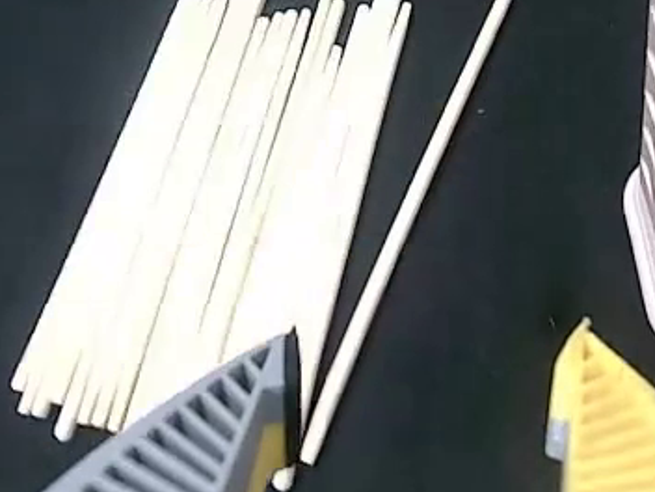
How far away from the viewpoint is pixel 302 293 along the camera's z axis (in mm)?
287

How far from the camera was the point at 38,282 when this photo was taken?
1.057ft

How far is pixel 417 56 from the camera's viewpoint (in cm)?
31.5

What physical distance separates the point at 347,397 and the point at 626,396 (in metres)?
0.161

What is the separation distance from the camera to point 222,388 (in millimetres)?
118

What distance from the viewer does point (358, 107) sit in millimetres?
311

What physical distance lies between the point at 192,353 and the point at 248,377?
0.564 ft

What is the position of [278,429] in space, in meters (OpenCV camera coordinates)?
(-0.007, 0.025, 0.119)

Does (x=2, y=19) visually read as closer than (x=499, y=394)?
No

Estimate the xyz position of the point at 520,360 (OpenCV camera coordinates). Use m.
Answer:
(0.059, 0.035, 0.260)

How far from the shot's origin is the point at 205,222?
0.308m

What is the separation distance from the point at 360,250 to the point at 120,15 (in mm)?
166

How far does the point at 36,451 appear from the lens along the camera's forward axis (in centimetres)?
29.3

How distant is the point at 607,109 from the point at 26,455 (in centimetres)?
22.9

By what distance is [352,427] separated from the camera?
0.876ft

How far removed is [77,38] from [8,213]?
86mm

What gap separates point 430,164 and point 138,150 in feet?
0.380

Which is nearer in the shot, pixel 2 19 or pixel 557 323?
pixel 557 323

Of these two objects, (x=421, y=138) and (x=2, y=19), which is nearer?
(x=421, y=138)

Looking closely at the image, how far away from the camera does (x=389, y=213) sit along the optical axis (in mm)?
292

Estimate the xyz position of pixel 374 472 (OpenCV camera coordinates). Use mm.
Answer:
(14, 68, 259)
